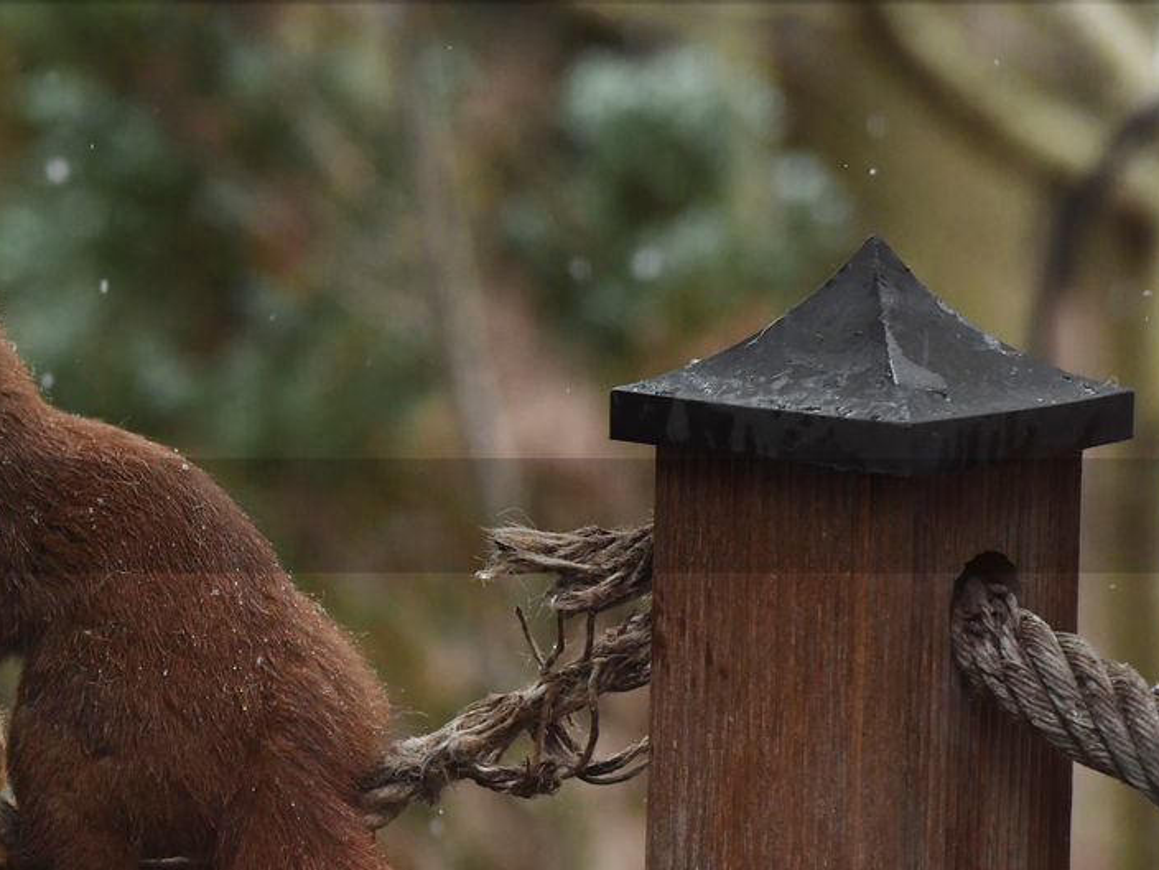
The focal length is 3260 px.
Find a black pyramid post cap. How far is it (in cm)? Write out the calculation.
Pixel: (875, 384)
Edges: (616, 389), (1131, 392)
Size in pixels = √((1131 - 616)² + (392 - 389)²) = 515 px
Physical size ≈ 11.0 cm
Distance = focal length × physical size / size in pixels = 3260 × 11.0 / 515 = 69.6 cm
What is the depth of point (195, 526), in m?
0.778
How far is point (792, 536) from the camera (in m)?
0.694
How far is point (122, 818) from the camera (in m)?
0.770
